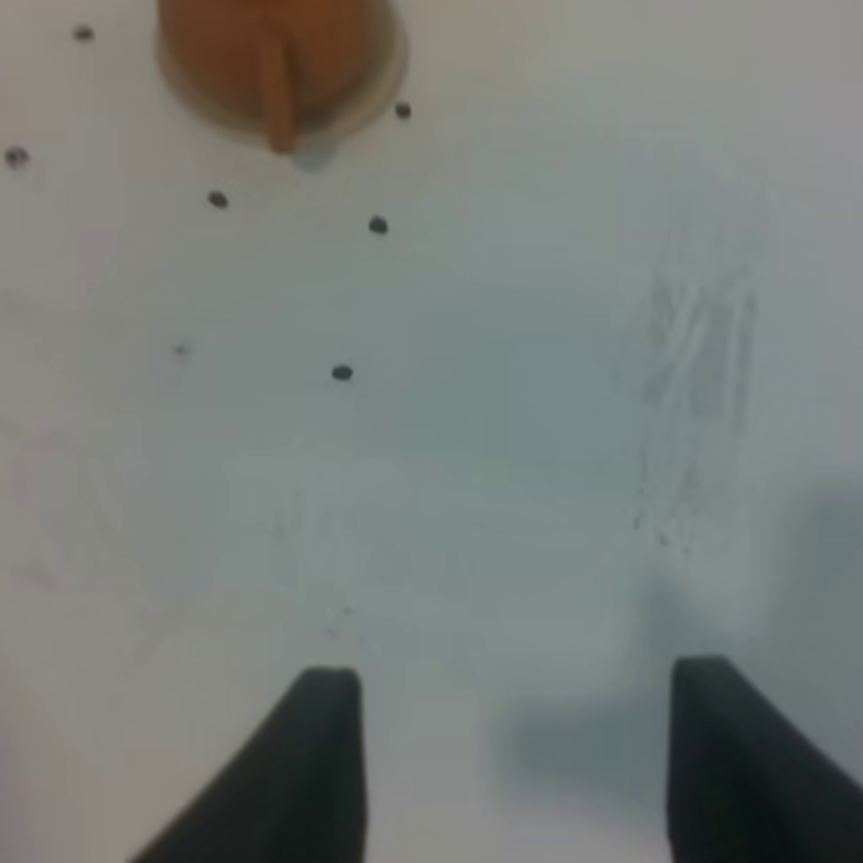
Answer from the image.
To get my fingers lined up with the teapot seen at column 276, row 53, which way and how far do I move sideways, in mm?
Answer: Just about 69 mm left.
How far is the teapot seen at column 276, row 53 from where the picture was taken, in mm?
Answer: Its depth is about 433 mm.
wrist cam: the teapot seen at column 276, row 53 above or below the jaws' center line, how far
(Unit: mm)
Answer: You need 44 mm up.
